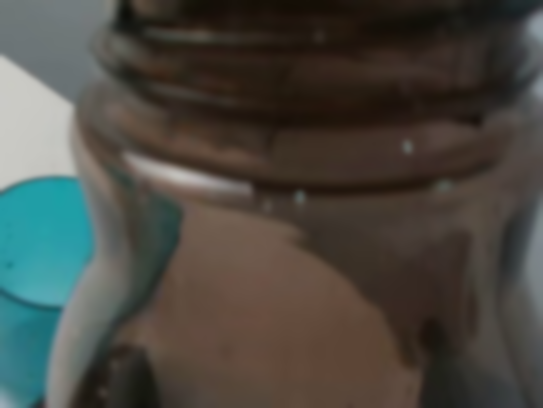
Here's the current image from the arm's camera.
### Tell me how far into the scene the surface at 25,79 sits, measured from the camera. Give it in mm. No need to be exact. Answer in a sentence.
I'd estimate 388 millimeters.

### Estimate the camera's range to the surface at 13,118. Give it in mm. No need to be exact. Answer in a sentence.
It's roughly 363 millimeters from the lens.

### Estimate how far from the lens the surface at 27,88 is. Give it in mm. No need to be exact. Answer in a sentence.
Its depth is about 383 millimeters.

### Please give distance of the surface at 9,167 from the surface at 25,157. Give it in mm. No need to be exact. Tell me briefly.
Estimated: 12 millimeters.

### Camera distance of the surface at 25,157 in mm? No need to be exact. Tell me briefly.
Roughly 344 millimeters from the viewpoint.

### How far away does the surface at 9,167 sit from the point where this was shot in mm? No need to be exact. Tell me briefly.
Roughly 337 millimeters.

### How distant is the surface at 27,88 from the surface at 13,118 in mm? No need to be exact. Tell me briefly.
Best guess: 32 millimeters.

